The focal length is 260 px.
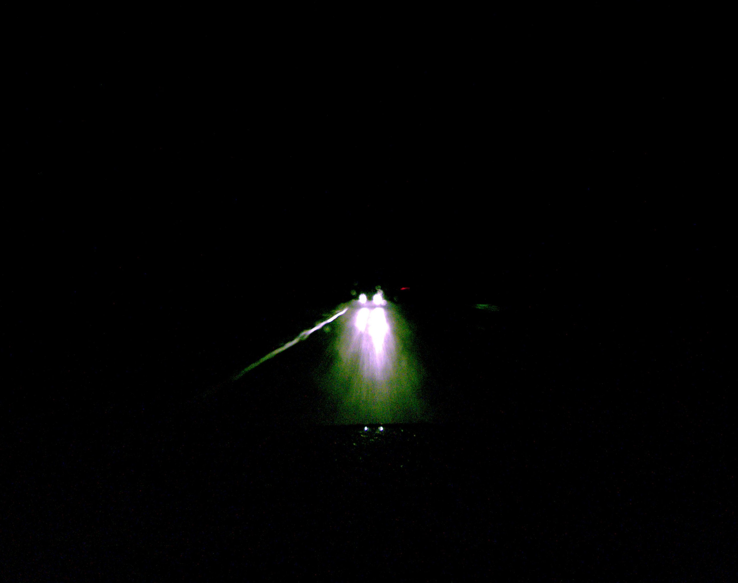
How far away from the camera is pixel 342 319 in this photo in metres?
16.0

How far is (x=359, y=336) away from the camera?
1000cm

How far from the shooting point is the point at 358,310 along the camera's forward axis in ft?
75.1

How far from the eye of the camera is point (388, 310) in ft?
72.7

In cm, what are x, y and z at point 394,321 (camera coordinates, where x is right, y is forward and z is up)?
(131, 1424, -148)

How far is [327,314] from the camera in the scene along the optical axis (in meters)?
17.2

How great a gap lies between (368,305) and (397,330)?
19.6 metres

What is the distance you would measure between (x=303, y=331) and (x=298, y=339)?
1.49 metres

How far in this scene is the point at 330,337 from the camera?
9830 millimetres

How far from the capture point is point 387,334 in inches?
399

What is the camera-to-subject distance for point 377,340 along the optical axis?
8.87 meters

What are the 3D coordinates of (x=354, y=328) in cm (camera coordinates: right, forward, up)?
(-73, 1184, -156)

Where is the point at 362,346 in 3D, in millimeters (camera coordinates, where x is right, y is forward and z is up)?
(-252, 8010, -1598)

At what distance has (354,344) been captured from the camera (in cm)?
837
